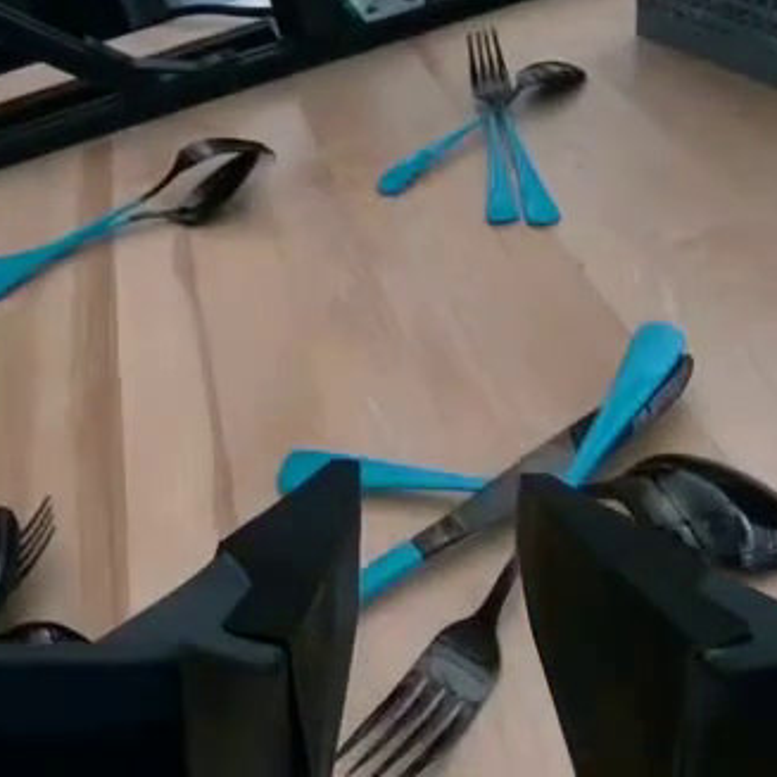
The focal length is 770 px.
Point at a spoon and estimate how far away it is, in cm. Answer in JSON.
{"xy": [1, 274], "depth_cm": 46.6}
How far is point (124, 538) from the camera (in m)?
0.320
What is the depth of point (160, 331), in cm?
40.8
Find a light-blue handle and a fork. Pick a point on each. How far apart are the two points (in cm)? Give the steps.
Light-blue handle: at (657, 350), depth ≈ 30.0 cm
Fork: at (424, 716), depth ≈ 24.7 cm
Difference in the image plane ≈ 15.1 cm
Depth difference = 30.0 - 24.7 = 5.3 cm
Straight-line distance = √(difference in the image plane² + depth difference²) = √(15.1² + 5.3²) = 16.0 cm
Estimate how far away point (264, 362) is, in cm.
37.5
